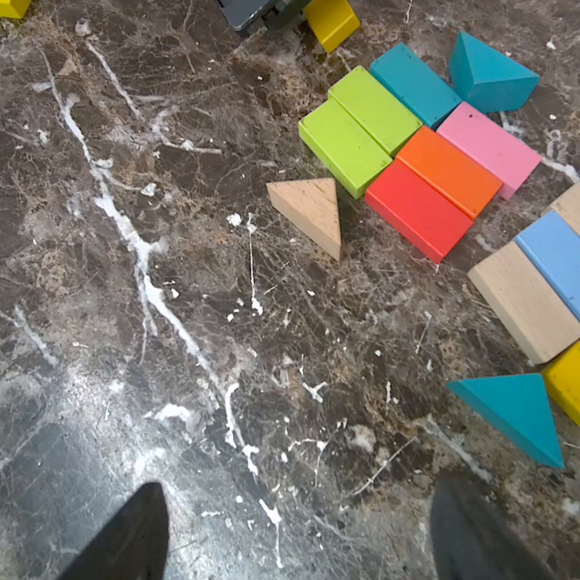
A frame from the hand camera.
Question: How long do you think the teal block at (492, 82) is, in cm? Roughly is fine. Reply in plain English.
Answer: It's 6 cm long.

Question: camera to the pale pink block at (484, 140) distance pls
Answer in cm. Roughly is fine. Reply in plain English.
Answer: 26 cm or so.

